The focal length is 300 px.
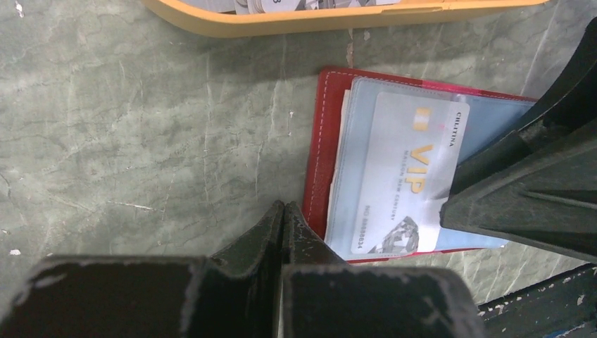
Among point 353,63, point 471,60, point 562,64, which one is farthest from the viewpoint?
point 562,64

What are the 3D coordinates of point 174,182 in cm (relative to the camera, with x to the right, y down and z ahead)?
(-5.4, 0.5, 13.2)

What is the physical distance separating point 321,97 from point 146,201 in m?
0.091

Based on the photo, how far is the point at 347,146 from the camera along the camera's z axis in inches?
5.78

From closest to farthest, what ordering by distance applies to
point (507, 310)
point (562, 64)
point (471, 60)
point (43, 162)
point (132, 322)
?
point (132, 322) < point (43, 162) < point (471, 60) < point (562, 64) < point (507, 310)

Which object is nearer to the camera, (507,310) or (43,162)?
(43,162)

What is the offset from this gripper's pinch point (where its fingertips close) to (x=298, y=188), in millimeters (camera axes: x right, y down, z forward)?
(7, -9, 5)

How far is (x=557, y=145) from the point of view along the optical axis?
0.125m

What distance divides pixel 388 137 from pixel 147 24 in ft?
0.378

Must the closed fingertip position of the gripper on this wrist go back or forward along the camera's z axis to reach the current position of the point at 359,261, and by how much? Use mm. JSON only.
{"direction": "forward", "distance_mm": 23}

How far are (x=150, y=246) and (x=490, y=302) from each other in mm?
253

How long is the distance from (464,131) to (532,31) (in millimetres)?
83

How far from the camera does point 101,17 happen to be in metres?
0.108

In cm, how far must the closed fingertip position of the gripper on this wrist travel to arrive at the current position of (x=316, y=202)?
1.6

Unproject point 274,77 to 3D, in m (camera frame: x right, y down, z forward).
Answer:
(-0.010, -0.041, 0.135)

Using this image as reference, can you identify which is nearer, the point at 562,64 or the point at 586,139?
the point at 586,139

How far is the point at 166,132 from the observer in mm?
126

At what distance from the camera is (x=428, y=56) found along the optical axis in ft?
0.524

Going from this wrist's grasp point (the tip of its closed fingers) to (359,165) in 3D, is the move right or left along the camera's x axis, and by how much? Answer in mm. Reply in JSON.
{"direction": "right", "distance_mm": 37}

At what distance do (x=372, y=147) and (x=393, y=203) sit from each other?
34mm

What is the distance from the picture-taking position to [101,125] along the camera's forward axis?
0.117 metres

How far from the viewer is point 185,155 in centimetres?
13.1

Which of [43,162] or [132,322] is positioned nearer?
[132,322]

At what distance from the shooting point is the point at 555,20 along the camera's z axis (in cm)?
18.4

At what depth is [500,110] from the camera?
0.168 metres

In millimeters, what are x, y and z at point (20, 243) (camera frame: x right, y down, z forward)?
(-109, 28, 118)

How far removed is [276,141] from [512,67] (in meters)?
0.153
